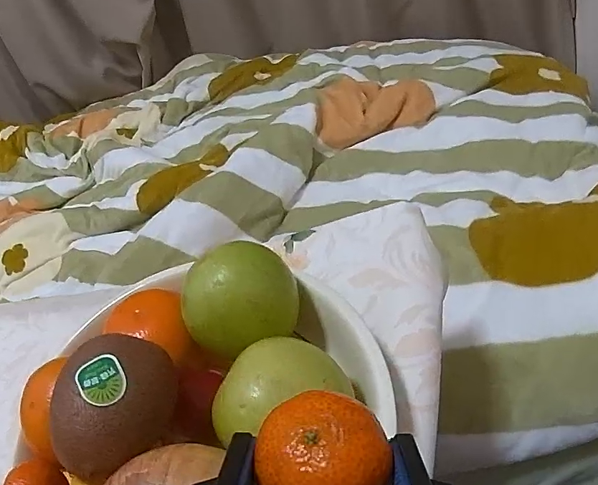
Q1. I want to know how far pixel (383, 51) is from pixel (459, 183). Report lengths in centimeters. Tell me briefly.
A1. approx 60.3 centimetres

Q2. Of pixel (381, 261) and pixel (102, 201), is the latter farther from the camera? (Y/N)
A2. Y

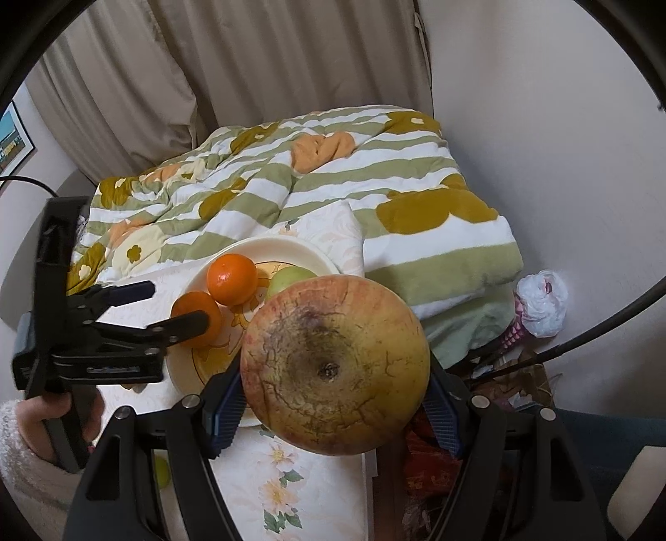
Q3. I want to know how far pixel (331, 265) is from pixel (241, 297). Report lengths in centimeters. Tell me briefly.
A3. approx 9.6 centimetres

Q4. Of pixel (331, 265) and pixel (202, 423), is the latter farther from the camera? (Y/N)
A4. N

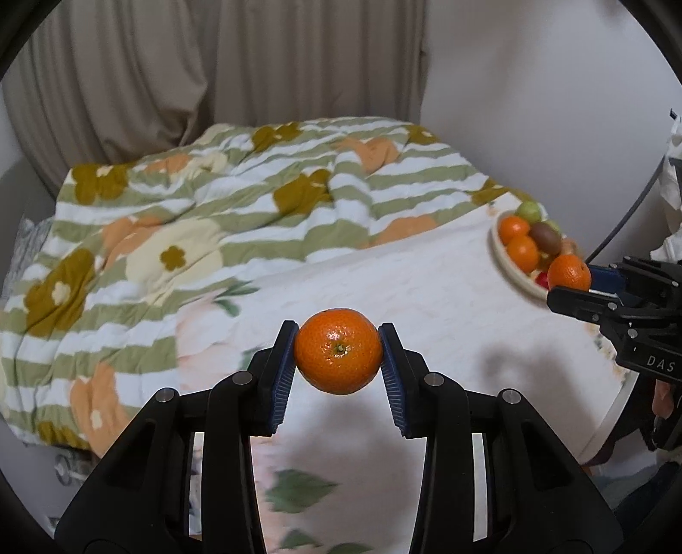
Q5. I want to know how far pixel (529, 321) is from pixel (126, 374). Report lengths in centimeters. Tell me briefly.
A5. approx 73.6 centimetres

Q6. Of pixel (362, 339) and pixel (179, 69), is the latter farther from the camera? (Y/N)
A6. Y

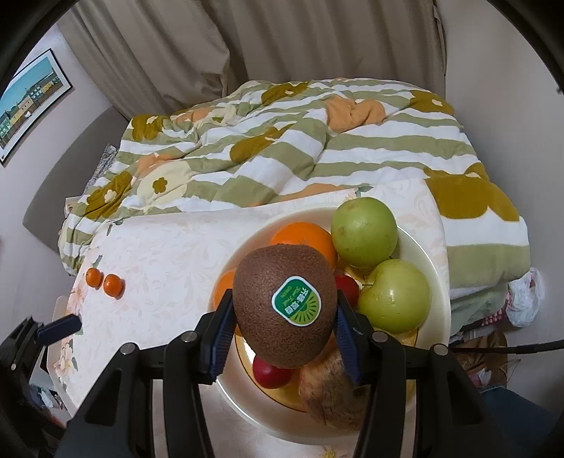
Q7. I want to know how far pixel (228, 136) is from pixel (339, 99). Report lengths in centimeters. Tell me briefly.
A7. approx 42.2 centimetres

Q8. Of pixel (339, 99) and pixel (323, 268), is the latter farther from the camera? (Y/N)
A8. N

